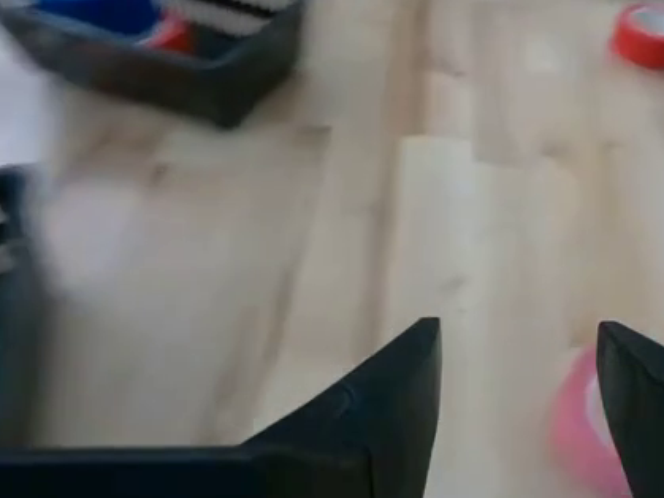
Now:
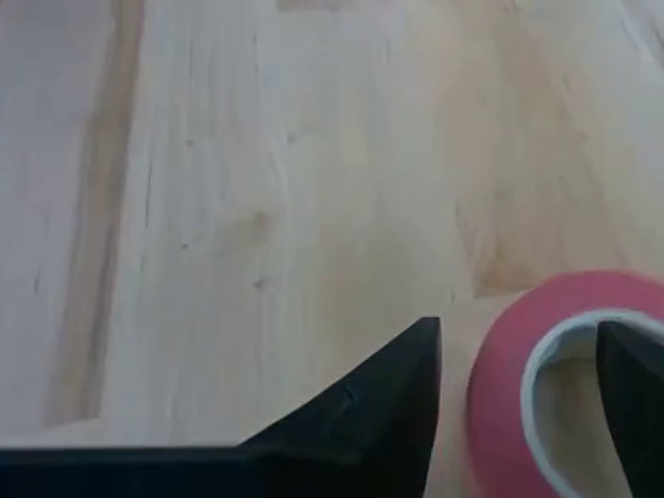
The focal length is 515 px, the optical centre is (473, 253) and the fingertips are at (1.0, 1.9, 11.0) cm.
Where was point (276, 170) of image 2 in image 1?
[468, 254]
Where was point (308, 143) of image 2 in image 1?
[485, 242]
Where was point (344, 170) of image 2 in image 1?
[504, 262]
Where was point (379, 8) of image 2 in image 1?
[531, 168]
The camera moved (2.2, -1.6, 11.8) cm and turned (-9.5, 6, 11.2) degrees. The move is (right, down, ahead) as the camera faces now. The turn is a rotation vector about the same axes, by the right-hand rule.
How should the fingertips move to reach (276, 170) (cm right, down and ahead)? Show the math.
In image 1: (468, 254)
Lens distortion: small
Without the rotation = (468, 254) rotated by (9.5, -6, -11.2) degrees = (405, 174)
Shift in x = 405 - 276 = 129 px
Pixels from centre = 405 - 473 = -68 px
Depth = (focal length * move right - pixels from centre * move ahead) / shift = (515 * 2.2 - (-68) * 11.8) / 129 = (1133 - (-802.4)) / 129 = 1935.4 / 129 = 15.0 cm
Right of the camera = (x - centre x) * depth / focal length = (276 - 473) * 15.0 / 515 = -5.7 cm
Down from the camera = (y - centre y) * depth / focal length = (170 - 253) * 15.0 / 515 = -2.4 cm
From the fingertips = (right, down, depth) - fingertips = (-5.7, -2.4, 15.0) - (1.0, 1.9, 11.0) = (-6.7, -4.3, 4.0) cm
Between the fingers? no
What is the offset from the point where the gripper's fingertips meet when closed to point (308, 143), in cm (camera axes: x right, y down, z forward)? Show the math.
In image 1: (485, 242)
Lens distortion: small
Without the rotation = (485, 242) rotated by (9.5, -6, -11.2) degrees = (420, 159)
Shift in x = 420 - 308 = 112 px
Pixels from centre = 420 - 473 = -53 px
Depth = (focal length * move right - pixels from centre * move ahead) / shift = (515 * 2.2 - (-53) * 11.8) / 112 = (1133 - (-625.4)) / 112 = 1758.4 / 112 = 15.7 cm
Right of the camera = (x - centre x) * depth / focal length = (308 - 473) * 15.7 / 515 = -5.0 cm
Down from the camera = (y - centre y) * depth / focal length = (143 - 253) * 15.7 / 515 = -3.4 cm
From the fingertips = (right, down, depth) - fingertips = (-5.0, -3.4, 15.7) - (1.0, 1.9, 11.0) = (-6.0, -5.3, 4.7) cm
Between the fingers? no
